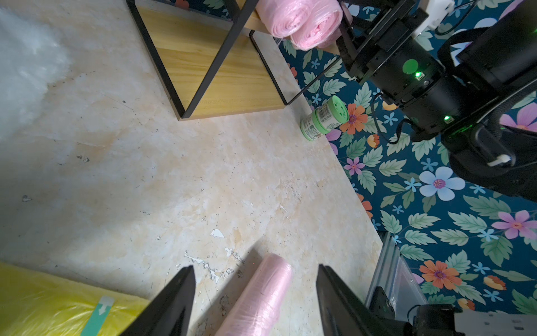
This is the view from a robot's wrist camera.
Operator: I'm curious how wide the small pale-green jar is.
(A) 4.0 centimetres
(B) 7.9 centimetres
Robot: B
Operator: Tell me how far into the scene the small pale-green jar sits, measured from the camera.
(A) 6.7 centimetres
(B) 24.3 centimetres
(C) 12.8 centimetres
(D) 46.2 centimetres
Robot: D
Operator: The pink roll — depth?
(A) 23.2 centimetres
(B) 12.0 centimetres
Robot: A
